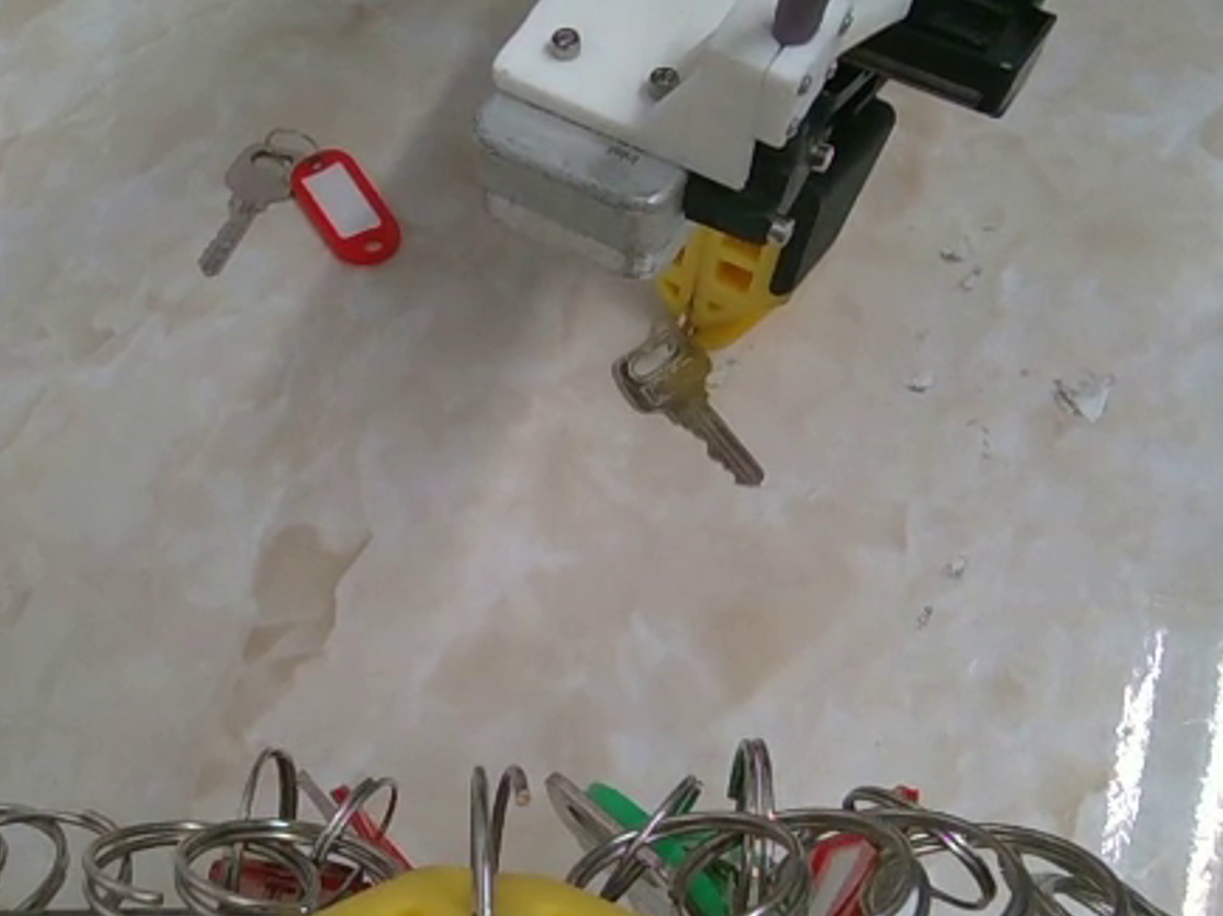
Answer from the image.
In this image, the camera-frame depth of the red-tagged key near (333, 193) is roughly 13.8 inches.
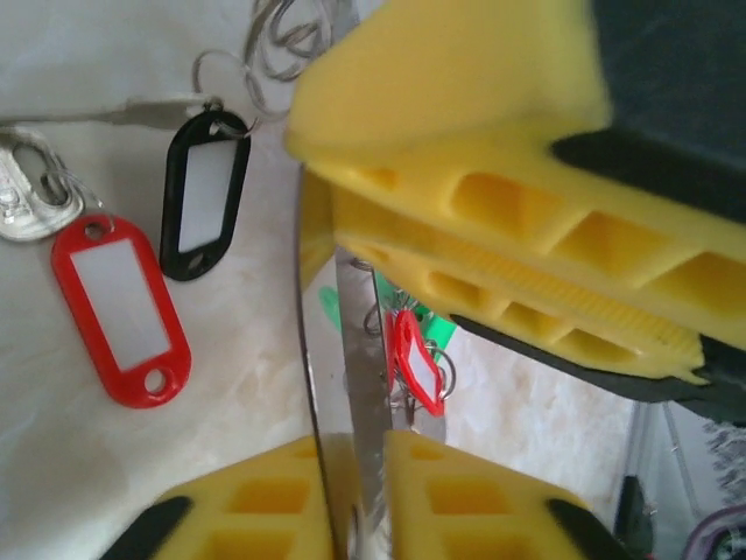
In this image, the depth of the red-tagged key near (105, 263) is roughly 4.3 inches.
